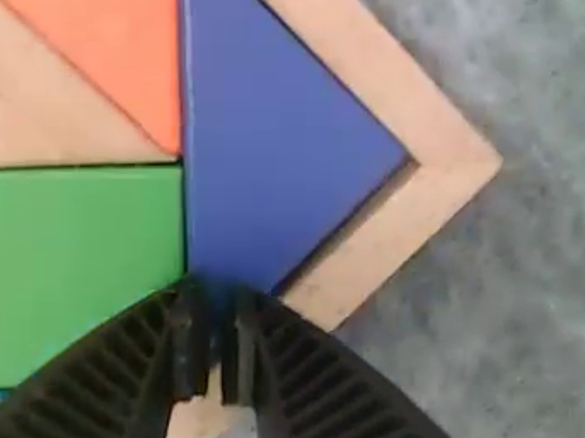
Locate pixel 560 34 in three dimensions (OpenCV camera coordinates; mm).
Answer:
(44, -30, 129)

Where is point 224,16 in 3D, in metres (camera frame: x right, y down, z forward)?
(-0.010, -0.031, 0.116)

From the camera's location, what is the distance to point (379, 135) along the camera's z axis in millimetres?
125

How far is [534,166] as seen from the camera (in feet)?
0.443

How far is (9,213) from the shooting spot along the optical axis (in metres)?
0.120

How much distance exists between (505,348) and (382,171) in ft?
0.141

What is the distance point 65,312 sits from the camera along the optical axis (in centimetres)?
12.8

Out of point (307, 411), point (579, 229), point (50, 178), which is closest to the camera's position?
point (307, 411)

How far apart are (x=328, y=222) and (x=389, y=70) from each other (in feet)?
0.088

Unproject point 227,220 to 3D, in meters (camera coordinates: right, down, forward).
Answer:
(-0.011, 0.000, 0.127)

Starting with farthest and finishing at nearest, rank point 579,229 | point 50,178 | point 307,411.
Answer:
1. point 579,229
2. point 50,178
3. point 307,411

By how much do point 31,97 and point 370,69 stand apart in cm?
5.3

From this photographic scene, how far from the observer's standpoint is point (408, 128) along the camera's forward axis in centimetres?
12.5

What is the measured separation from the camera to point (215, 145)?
0.123 m

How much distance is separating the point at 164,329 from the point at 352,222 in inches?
1.45

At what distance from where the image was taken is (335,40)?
11.9cm

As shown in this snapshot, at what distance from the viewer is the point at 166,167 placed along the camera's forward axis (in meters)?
0.123

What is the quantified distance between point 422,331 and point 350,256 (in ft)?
0.075

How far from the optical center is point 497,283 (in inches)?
5.54

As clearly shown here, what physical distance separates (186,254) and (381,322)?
3.7cm

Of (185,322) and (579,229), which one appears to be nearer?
(185,322)

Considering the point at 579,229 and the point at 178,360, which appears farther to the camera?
the point at 579,229

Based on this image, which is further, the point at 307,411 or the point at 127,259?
the point at 127,259
